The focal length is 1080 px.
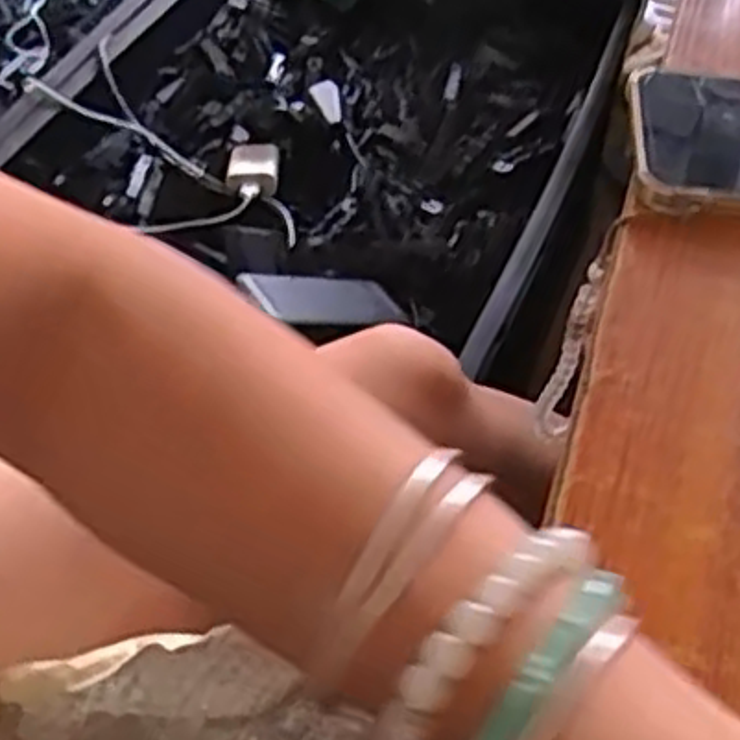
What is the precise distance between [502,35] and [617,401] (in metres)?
0.732

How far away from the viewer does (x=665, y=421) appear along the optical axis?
34.7cm

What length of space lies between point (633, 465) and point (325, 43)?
79.8cm

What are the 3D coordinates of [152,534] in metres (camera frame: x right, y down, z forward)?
(-0.049, 0.036, 0.263)

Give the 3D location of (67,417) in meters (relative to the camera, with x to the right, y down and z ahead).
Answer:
(-0.069, 0.010, 0.262)

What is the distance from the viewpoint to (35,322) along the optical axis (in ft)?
0.850

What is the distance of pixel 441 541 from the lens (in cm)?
23.0

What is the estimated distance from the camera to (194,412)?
25.4 cm

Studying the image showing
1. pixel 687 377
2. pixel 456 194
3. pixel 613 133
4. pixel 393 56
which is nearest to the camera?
pixel 687 377

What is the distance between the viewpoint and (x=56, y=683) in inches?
12.39

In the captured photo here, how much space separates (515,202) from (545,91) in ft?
0.478

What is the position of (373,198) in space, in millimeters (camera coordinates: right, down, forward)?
(3, -144, 895)

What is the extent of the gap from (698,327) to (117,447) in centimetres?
20.6

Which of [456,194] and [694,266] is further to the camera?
[456,194]

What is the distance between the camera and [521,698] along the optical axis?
205mm

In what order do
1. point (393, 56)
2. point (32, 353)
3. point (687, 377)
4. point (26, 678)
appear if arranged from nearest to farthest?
1. point (32, 353)
2. point (26, 678)
3. point (687, 377)
4. point (393, 56)

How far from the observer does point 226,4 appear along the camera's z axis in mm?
1045

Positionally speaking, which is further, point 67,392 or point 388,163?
point 388,163

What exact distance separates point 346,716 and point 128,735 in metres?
0.066

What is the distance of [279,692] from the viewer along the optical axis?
1.112 ft

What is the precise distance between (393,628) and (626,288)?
19.4 centimetres

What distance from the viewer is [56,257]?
26.2 cm

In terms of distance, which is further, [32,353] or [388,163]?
[388,163]
